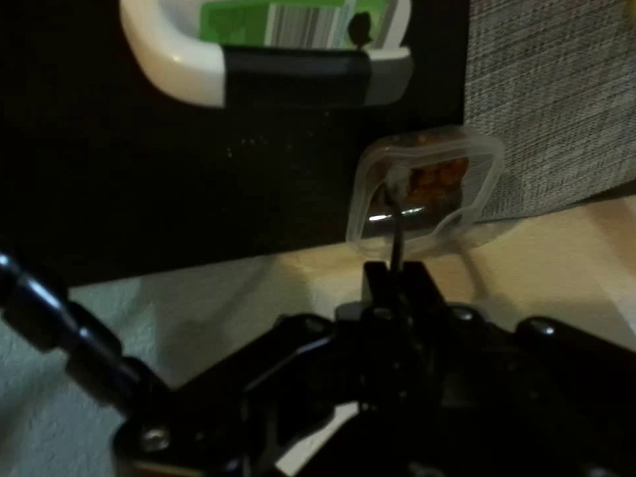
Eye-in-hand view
Of the spot at pixel 166,194 and the spot at pixel 601,326, the one sitting further away is the spot at pixel 601,326.
The spot at pixel 371,290 has a depth from the camera of 15.0 centimetres.
The camera's distance to the spot at pixel 326,42 comes out to 18.5 centimetres.
The spot at pixel 462,60 has a depth from the camera of 25.5 centimetres.
